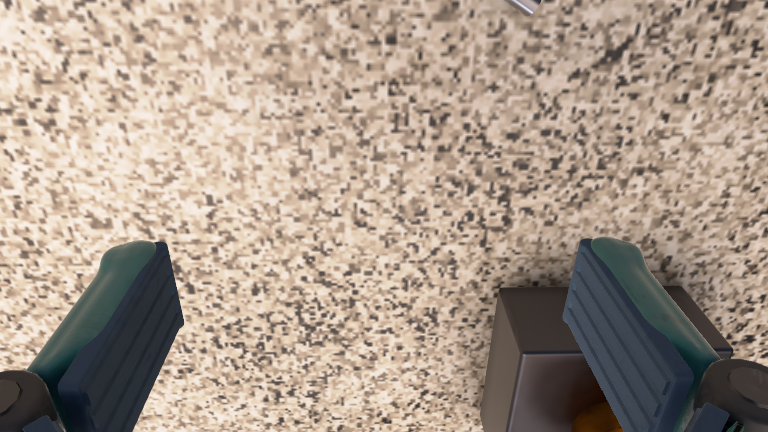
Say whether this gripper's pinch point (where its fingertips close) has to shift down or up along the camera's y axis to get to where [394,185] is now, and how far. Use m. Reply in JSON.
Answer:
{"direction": "up", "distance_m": 0.027}

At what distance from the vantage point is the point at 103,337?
0.099 metres

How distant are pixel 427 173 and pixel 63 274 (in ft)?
0.498

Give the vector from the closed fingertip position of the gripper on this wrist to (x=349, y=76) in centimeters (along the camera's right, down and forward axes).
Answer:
(-1.0, -6.3, 5.0)

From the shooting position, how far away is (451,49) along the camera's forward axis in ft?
0.598

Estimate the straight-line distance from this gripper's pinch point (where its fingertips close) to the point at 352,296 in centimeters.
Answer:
10.0

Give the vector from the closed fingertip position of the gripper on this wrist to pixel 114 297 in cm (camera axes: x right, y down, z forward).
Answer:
(-5.1, 0.1, -2.8)

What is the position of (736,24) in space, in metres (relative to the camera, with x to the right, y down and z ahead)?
(0.117, -0.063, 0.182)

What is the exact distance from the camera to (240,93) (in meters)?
0.187

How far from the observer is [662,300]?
11.0 cm

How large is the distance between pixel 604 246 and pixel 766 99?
12.1 cm

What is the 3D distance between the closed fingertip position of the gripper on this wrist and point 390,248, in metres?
0.086

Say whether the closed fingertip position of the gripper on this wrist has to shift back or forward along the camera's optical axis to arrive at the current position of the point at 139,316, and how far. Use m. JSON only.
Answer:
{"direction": "back", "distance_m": 0.025}

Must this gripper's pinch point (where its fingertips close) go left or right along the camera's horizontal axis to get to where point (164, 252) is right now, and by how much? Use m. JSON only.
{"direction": "left", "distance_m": 0.048}

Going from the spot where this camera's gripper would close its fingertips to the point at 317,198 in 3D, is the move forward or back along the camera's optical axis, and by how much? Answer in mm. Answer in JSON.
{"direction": "forward", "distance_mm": 73}

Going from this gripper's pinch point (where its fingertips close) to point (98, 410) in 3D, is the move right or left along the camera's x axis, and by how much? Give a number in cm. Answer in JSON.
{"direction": "left", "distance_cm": 4.7}

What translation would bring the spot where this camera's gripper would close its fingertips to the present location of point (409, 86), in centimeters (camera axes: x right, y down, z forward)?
(1.1, -6.0, 5.3)

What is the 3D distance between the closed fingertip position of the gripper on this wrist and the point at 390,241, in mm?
84

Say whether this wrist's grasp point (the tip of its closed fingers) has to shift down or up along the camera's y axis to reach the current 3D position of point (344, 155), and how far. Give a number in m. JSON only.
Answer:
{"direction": "up", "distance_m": 0.038}

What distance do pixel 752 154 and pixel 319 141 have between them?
162 millimetres
